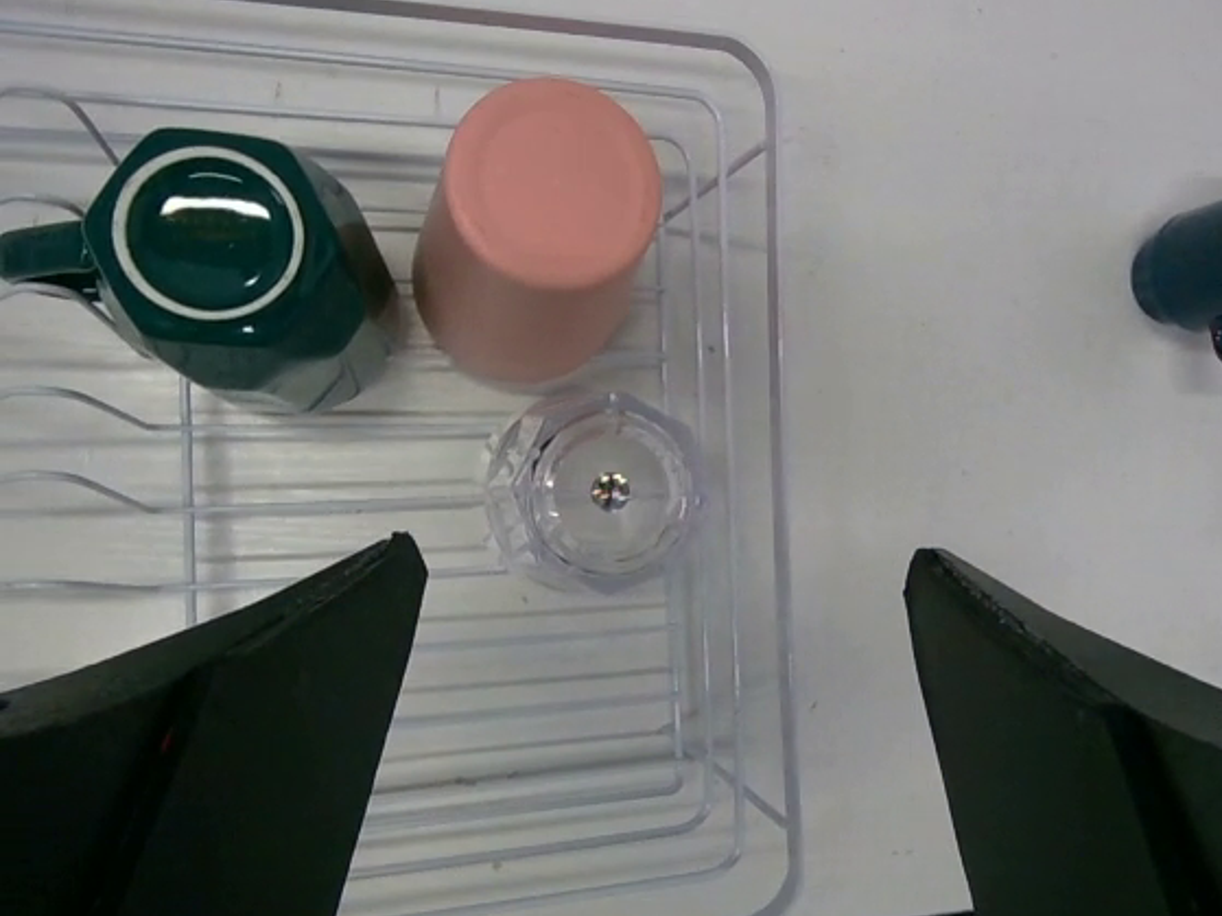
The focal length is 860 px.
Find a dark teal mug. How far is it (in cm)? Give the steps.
Pixel: (230, 259)
Endpoints: (161, 358), (278, 143)
Size in pixels = sqrt((278 - 161)^2 + (358 - 143)^2) = 245 px
Real size: about 6.8 cm
Depth = focal length * real size / size in pixels = 860 * 6.8 / 245 = 23.9 cm
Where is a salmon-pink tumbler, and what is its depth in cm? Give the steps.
Pixel: (536, 235)
Endpoints: (434, 197), (637, 265)
Size in pixels = sqrt((637 - 434)^2 + (265 - 197)^2) = 214 px
Real size: about 6.0 cm
Depth = focal length * real size / size in pixels = 860 * 6.0 / 214 = 24.1 cm
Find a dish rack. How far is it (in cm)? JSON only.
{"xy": [584, 803], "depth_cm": 38.7}
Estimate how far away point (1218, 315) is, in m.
0.425
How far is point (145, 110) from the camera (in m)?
0.343
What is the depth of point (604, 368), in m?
0.391
